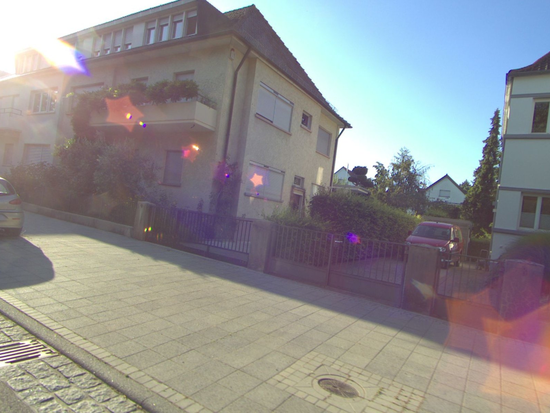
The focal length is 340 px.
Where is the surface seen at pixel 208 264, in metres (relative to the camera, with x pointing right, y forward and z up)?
(-1.50, 7.71, -1.26)

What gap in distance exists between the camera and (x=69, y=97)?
1884cm

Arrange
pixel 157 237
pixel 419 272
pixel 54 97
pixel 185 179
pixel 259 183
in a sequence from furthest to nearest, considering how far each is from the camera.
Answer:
1. pixel 54 97
2. pixel 259 183
3. pixel 185 179
4. pixel 157 237
5. pixel 419 272

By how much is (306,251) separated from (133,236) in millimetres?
5227

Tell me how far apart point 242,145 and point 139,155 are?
12.4 ft

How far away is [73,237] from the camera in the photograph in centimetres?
905

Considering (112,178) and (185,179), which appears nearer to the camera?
(112,178)

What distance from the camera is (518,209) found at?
11133 mm

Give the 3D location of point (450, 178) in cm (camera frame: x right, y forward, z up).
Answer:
(3186, 6030, 484)

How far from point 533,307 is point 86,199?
46.2ft

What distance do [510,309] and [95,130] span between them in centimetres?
1745

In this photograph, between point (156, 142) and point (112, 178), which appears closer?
point (112, 178)

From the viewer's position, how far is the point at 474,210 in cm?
3619

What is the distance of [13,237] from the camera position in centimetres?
813

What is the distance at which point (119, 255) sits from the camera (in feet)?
24.6

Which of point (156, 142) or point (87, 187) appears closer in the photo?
point (87, 187)

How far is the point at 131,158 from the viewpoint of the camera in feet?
40.1

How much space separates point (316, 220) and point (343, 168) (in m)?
62.9

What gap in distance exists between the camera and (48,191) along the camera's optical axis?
14.2m

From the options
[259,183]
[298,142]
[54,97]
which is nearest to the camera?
[259,183]

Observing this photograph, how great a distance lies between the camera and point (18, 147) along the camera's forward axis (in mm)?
21534

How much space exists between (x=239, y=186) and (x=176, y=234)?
4462 millimetres

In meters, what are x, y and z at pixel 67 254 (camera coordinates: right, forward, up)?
(-4.18, 6.99, -0.94)
